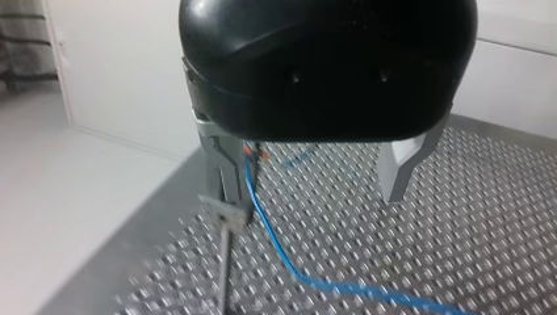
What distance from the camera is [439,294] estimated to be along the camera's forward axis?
37.4 centimetres

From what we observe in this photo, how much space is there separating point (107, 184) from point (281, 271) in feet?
4.270

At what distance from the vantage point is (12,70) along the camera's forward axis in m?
1.873

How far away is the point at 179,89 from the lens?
4.822 ft

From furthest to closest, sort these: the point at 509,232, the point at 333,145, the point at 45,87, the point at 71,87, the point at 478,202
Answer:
the point at 45,87 > the point at 71,87 > the point at 333,145 > the point at 478,202 > the point at 509,232

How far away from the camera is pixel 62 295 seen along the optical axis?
32.2 cm

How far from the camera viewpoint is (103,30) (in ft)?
4.703

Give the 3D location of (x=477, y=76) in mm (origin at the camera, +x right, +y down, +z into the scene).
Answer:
(514, -235, 1054)

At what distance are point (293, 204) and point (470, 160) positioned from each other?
29.7cm

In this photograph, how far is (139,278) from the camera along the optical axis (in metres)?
0.345

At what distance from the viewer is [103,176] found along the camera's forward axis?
1.531 m

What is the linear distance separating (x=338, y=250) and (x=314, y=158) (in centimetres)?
16.3

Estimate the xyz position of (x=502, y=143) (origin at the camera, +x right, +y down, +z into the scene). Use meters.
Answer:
(0.352, -0.036, 0.641)

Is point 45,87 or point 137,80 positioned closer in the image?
point 137,80

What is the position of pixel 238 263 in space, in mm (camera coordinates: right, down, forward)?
(-41, 91, 373)

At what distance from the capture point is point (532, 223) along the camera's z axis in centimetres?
48.0

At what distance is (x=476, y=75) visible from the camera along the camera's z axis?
3.454 ft

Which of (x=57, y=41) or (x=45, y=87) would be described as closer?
(x=57, y=41)

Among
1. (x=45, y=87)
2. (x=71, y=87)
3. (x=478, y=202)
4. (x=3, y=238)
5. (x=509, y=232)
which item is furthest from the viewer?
(x=45, y=87)

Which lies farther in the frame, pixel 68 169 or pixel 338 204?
pixel 68 169

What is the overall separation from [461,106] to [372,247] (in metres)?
0.838

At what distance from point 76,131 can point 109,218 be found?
1.921ft

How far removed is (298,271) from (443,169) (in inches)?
11.39
